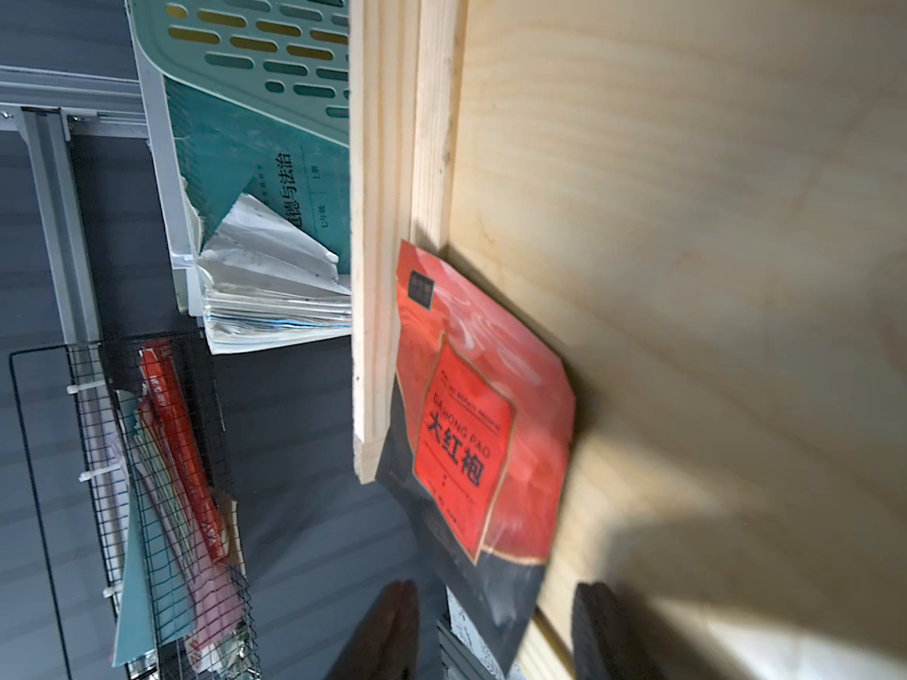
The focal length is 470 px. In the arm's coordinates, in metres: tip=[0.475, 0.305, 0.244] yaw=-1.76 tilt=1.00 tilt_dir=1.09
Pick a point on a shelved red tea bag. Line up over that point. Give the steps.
Shelved red tea bag: pixel (481, 429)
Spot straight below the gripper: (564, 573)
Offset right in the image ≈ -0.028 m
Offset up in the image ≈ 0.023 m
Image right, in the arm's axes = (cos(yaw), sin(yaw)) = (cos(-1.76), sin(-1.76)) = (-0.188, -0.982)
Image up, in the arm's axes = (-sin(yaw), cos(yaw)) = (0.982, -0.188)
Move = offset right × image right + offset up × image up = -0.028 × (-0.188, -0.982) + 0.023 × (0.982, -0.188) = (0.028, 0.023) m
Goal = tip + move = (0.475, 0.305) + (0.028, 0.023) = (0.503, 0.328) m
Distance to move = √(0.028² + 0.023²) = 0.036 m
Lined up before the move (within 0.02 m)? 0.036 ≥ 0.02, so no
